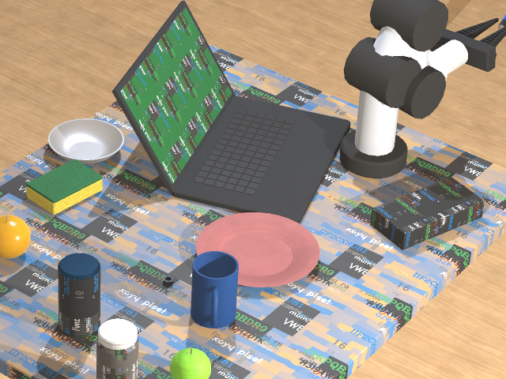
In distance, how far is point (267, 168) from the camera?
3028mm

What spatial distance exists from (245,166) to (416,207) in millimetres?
328

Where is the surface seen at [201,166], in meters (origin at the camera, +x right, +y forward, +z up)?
(-0.093, 3.023, 0.041)

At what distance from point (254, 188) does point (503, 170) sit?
47.3 centimetres

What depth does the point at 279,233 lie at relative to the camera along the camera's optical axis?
2878 millimetres

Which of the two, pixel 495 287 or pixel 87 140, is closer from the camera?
pixel 87 140

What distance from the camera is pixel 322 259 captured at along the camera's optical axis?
9.305 ft

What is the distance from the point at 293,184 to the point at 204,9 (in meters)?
2.08

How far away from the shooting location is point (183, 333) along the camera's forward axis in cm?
265.7

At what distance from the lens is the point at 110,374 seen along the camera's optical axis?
2472mm

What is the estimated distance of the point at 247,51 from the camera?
15.764 ft

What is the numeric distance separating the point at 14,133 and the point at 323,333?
190.8cm

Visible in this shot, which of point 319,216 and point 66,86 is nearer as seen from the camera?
point 319,216

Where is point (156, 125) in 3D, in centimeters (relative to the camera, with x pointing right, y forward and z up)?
(-17.0, 296.0, 11.4)

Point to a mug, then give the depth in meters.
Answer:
(214, 289), 2.613 meters

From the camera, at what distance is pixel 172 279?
9.042 ft

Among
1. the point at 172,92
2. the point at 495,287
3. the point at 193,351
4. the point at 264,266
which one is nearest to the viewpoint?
the point at 193,351

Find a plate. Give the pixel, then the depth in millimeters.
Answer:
[262, 247], 2848 millimeters

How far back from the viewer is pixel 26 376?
2.56m
